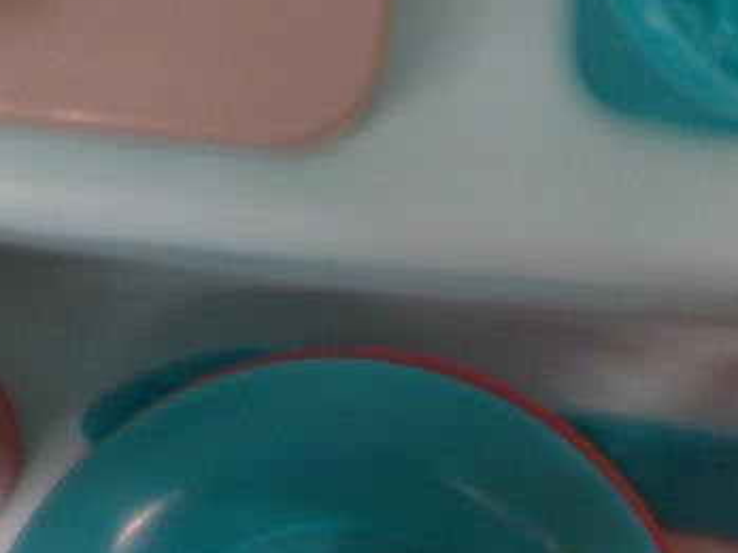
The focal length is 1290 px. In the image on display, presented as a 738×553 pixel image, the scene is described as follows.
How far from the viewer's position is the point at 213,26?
17.7 centimetres

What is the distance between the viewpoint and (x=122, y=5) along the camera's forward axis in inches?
6.95

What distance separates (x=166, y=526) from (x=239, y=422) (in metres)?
0.018

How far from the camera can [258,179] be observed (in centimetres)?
18.3

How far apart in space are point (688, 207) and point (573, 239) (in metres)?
0.017

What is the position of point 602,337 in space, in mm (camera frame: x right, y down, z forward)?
(38, 10, 214)

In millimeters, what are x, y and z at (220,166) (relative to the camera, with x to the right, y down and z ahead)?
(-21, -15, 182)

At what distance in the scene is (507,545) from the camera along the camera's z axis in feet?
0.607

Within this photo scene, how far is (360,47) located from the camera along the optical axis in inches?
7.02

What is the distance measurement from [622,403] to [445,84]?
0.064 meters

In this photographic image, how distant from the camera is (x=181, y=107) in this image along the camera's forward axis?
0.177m

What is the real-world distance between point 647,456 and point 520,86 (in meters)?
0.067

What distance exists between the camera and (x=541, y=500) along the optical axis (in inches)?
7.30

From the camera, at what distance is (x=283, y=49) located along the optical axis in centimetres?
17.8

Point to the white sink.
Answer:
(326,317)
